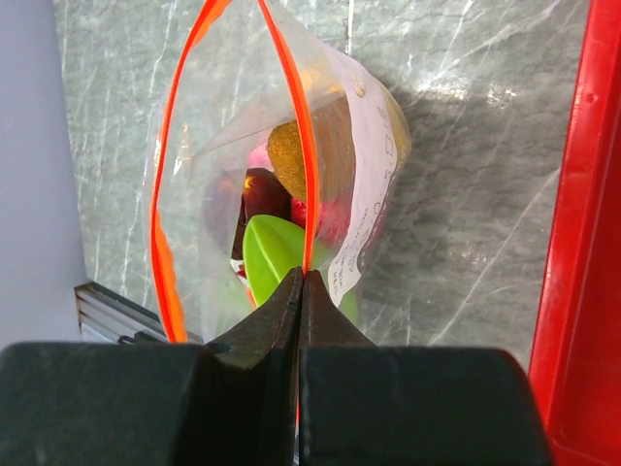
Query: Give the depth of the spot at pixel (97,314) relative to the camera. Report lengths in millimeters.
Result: About 661 mm
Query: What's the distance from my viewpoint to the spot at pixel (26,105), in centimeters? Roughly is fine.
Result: About 57 cm
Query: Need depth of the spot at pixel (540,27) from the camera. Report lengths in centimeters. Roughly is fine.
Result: About 23 cm
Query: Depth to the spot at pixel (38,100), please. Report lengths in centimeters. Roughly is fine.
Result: About 58 cm
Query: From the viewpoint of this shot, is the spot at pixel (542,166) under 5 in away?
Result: No
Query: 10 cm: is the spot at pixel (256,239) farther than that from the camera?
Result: Yes
